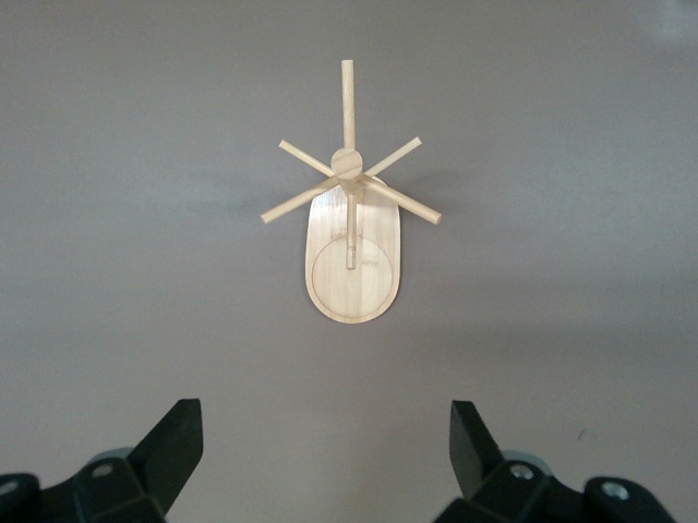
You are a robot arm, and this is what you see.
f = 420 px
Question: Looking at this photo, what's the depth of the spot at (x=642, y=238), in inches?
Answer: 24.1 inches

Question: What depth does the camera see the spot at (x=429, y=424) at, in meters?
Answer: 0.643 meters

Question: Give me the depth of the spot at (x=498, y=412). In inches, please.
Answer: 25.1 inches

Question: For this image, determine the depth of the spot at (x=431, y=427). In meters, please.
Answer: 0.644 meters

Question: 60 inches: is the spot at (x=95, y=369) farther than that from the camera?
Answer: nope

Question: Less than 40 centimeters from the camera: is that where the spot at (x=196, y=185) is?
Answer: nope

